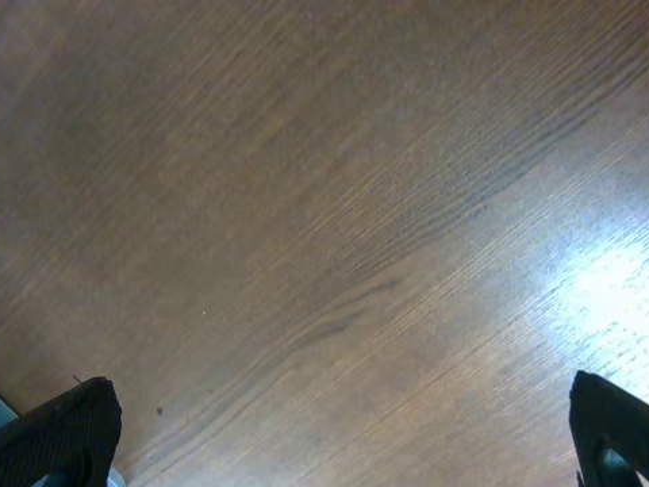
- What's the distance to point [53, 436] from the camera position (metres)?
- 0.074 m
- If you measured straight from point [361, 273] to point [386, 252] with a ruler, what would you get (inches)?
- 0.9 in
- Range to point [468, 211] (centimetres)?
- 29.8 cm
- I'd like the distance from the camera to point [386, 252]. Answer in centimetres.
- 30.7 cm
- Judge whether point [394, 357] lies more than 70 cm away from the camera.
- Nope
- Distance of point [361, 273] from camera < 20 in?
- Yep
